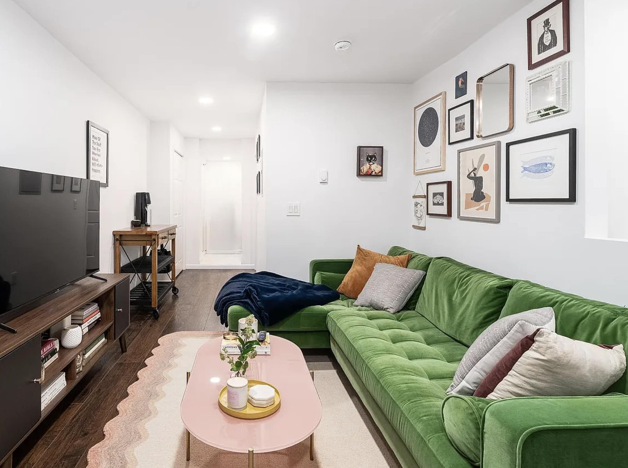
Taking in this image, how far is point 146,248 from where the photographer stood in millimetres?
5315

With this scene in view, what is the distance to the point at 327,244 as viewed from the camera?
418 centimetres

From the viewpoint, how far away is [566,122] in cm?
220

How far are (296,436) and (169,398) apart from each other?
1390mm

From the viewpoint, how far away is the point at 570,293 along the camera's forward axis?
215 centimetres

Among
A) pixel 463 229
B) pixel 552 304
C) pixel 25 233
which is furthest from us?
pixel 463 229

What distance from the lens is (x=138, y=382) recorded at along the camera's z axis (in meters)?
2.77

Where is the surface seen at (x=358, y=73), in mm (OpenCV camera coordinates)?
(411, -1490, 3848)

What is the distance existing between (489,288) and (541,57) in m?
1.35

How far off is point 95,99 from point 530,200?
3766 millimetres

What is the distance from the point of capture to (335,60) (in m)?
3.45

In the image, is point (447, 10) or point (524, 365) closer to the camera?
point (524, 365)

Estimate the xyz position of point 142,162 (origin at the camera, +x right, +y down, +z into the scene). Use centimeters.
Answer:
(-231, -96, 557)

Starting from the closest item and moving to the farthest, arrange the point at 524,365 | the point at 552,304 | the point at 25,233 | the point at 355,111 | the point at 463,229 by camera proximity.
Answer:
the point at 524,365
the point at 552,304
the point at 25,233
the point at 463,229
the point at 355,111

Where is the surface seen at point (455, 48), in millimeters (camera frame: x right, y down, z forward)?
(1105, -1447, 3218)

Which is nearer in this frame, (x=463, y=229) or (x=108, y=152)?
(x=463, y=229)

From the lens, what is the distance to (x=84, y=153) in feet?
12.0

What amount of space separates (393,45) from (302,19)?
0.83 m

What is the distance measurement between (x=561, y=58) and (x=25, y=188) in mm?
2956

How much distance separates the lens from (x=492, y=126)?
9.28 feet

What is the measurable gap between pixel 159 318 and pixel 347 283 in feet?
6.79

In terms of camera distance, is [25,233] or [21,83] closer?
[25,233]

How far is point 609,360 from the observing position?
53.6 inches
